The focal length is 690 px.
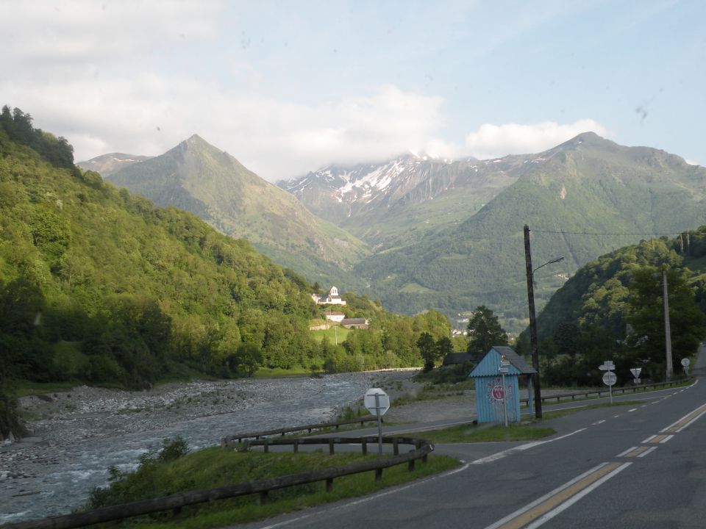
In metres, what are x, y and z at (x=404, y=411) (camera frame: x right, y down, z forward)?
(4.41, 12.65, 59.50)

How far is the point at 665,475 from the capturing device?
567 inches

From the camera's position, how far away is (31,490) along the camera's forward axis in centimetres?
2952

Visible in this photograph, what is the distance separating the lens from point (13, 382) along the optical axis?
71688 mm

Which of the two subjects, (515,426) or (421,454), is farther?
(515,426)

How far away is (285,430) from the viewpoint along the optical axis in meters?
39.1

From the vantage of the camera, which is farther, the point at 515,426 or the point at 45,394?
the point at 45,394

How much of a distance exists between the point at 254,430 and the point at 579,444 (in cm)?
3221

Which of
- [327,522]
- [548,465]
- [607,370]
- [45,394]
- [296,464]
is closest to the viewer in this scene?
[327,522]

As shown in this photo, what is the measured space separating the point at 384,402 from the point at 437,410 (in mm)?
41589

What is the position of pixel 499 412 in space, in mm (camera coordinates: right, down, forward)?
(7334, 7408, 34500)

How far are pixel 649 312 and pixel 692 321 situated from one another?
466 cm

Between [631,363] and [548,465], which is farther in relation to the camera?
[631,363]

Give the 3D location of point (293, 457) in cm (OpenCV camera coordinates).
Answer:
(-236, 770, 2753)

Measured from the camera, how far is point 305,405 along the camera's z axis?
255 feet

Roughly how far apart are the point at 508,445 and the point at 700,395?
1126 inches

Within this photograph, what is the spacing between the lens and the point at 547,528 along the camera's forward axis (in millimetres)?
9953

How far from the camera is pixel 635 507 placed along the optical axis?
11188 millimetres

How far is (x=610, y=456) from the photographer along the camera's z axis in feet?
60.6

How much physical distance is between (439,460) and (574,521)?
374 inches

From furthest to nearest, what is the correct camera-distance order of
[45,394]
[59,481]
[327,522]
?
1. [45,394]
2. [59,481]
3. [327,522]

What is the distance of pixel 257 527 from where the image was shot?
1195 cm

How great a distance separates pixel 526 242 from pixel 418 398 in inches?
1628
